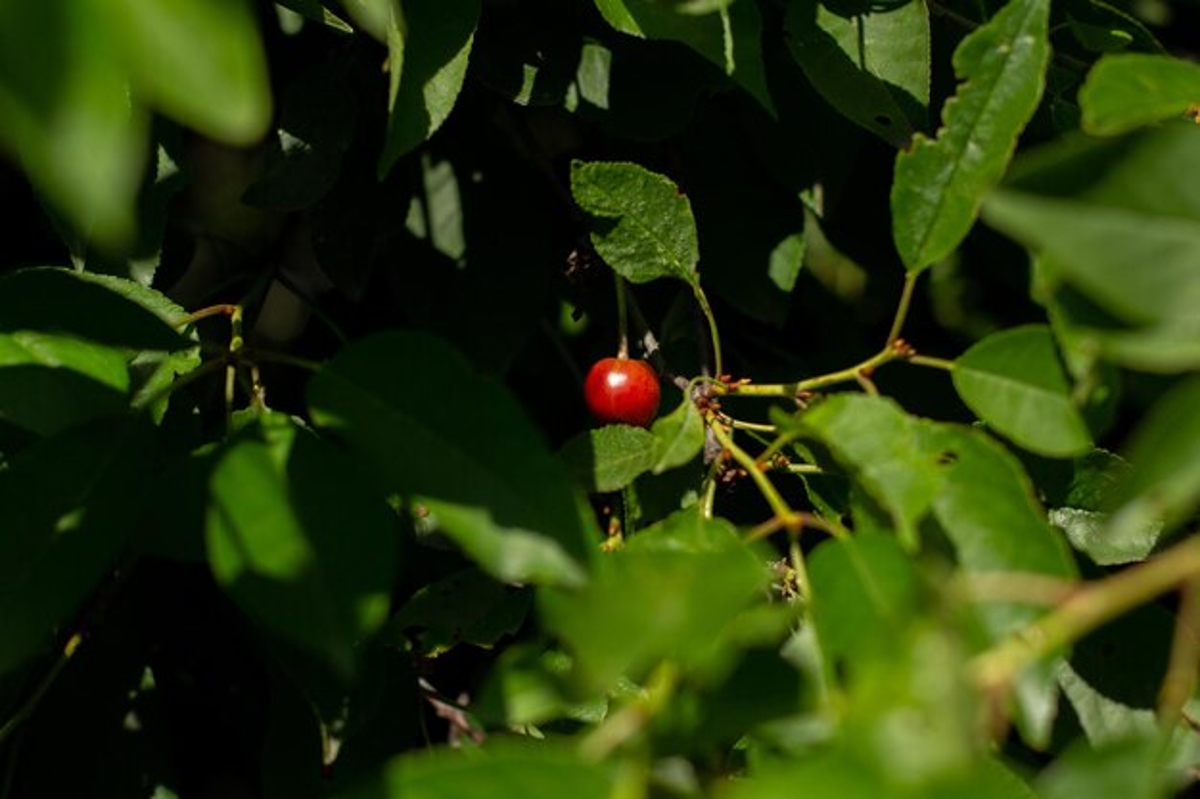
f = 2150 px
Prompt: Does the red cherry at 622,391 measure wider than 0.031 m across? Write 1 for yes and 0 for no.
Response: 0

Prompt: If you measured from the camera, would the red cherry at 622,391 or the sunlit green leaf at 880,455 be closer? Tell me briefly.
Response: The sunlit green leaf is closer.

